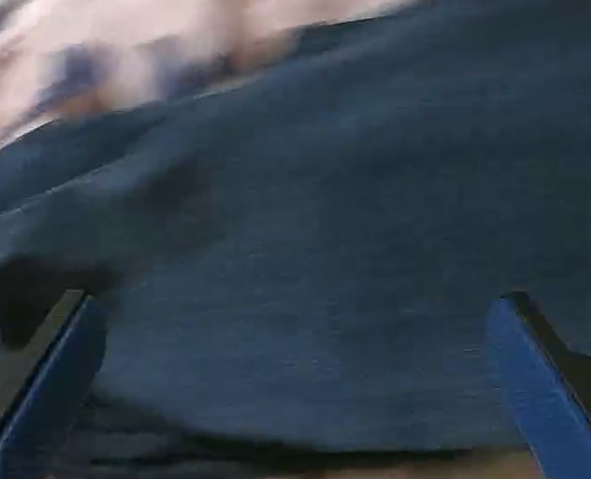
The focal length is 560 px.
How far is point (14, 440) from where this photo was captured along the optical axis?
0.240ft

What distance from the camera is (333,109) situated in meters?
0.22

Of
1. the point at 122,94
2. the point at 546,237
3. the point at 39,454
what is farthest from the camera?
the point at 122,94

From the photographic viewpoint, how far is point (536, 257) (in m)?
0.19

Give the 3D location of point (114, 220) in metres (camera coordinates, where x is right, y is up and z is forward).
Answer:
(-0.087, 0.007, 0.258)

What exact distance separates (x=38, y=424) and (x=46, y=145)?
9.40 inches

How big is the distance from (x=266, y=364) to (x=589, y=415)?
168 mm

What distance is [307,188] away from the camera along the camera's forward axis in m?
0.22

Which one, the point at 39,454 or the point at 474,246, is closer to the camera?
the point at 39,454

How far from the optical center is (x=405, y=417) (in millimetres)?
207

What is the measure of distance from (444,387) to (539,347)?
115 millimetres

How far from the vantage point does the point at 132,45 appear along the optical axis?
27.7cm

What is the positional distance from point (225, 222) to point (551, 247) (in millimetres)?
133

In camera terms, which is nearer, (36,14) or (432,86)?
(432,86)

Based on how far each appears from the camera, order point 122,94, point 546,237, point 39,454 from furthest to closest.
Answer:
point 122,94 > point 546,237 > point 39,454

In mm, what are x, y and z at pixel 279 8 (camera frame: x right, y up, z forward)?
(-8, 108, 246)

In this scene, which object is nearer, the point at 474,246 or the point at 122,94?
the point at 474,246

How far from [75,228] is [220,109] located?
0.322 ft

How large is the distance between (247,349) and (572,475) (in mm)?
171

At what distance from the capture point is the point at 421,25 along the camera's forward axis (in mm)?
209

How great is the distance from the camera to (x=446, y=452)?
0.715 feet

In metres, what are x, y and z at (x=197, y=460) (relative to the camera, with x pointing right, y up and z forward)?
(-0.047, -0.109, 0.254)

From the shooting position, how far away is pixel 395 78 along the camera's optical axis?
0.21m
